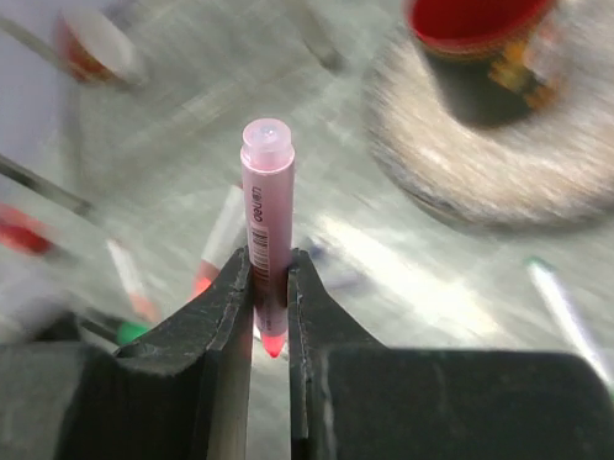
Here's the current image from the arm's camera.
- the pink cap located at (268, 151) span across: 10 millimetres
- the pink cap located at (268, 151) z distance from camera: 100 millimetres
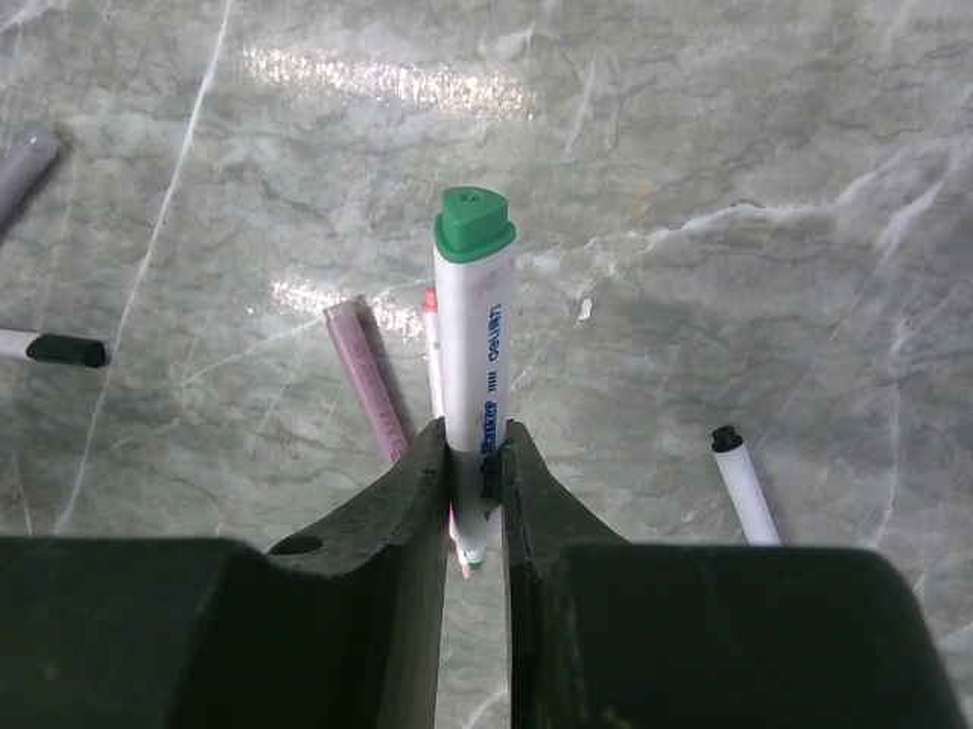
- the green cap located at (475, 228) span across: 12 millimetres
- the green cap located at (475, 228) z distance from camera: 89 millimetres
